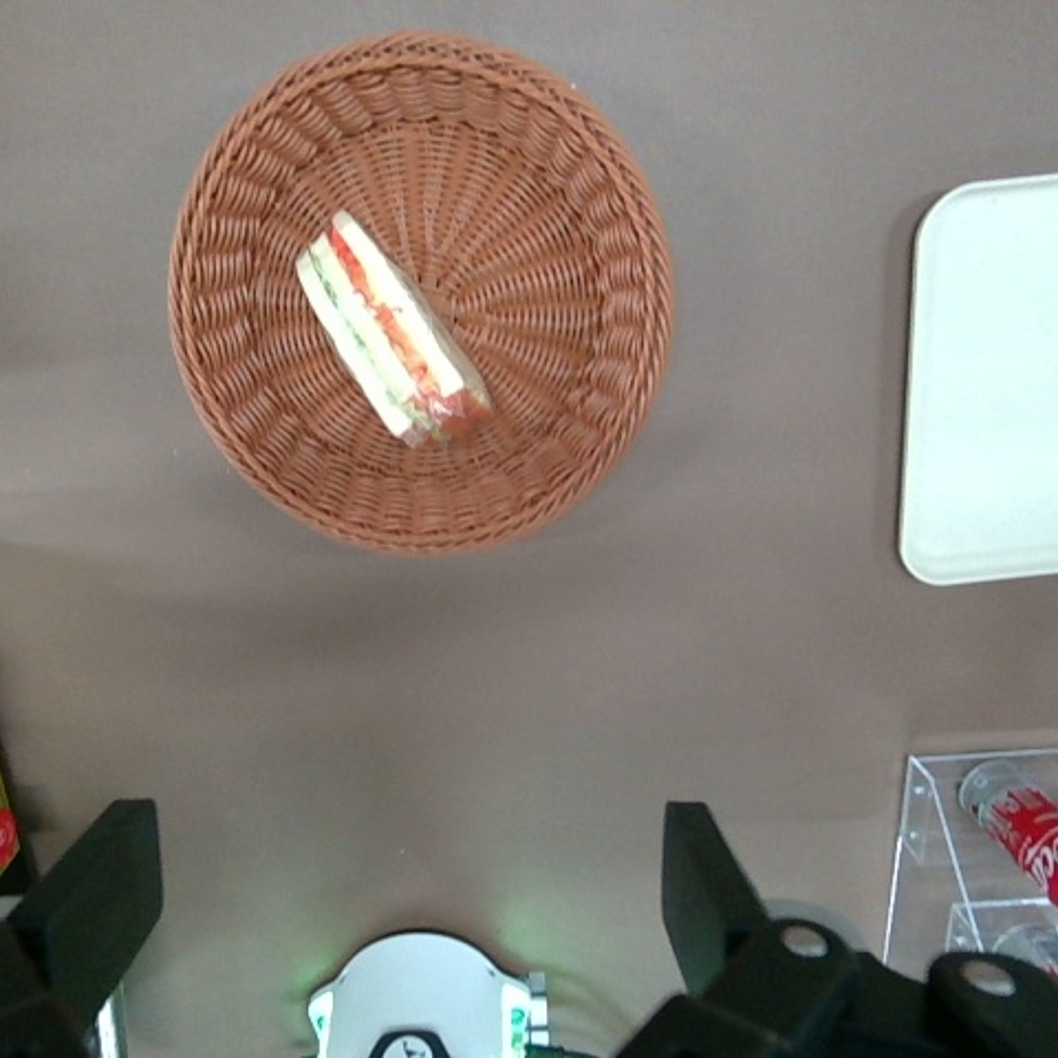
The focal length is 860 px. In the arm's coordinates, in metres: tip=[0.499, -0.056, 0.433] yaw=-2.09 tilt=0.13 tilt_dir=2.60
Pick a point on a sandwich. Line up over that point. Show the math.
Sandwich: pixel (393, 336)
Going straight down, the gripper lands at: (461, 432)
Offset right in the image ≈ -0.033 m
Offset up in the image ≈ 0.068 m
Image right, in the arm's axes = (cos(yaw), sin(yaw)) = (cos(-2.09), sin(-2.09)) = (-0.496, -0.868)
Image up, in the arm's axes = (-sin(yaw), cos(yaw)) = (0.868, -0.496)
Move = offset right · image right + offset up · image up = -0.033 · (-0.496, -0.868) + 0.068 · (0.868, -0.496) = (0.075, -0.005) m
Goal = tip + move = (0.499, -0.056) + (0.075, -0.005) = (0.574, -0.061) m
Length of the move = √(0.075² + (-0.005)²) = 0.075 m
Lined up before the move (within 0.02 m)? 0.075 ≥ 0.02, so no
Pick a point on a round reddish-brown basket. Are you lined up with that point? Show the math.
Round reddish-brown basket: pixel (258, 422)
Going straight down, the gripper lands at: (461, 432)
Offset right in the image ≈ -0.127 m
Offset up in the image ≈ 0.011 m
Image right, in the arm's axes = (cos(yaw), sin(yaw)) = (cos(-2.09), sin(-2.09)) = (-0.496, -0.868)
Image up, in the arm's axes = (-sin(yaw), cos(yaw)) = (0.868, -0.496)
Move = offset right · image right + offset up · image up = -0.127 · (-0.496, -0.868) + 0.011 · (0.868, -0.496) = (0.073, 0.105) m
Goal = tip + move = (0.499, -0.056) + (0.073, 0.105) = (0.572, 0.049) m
Length of the move = √(0.073² + 0.105²) = 0.128 m
Lined up (within 0.02 m)? 0.128 ≥ 0.02, so no
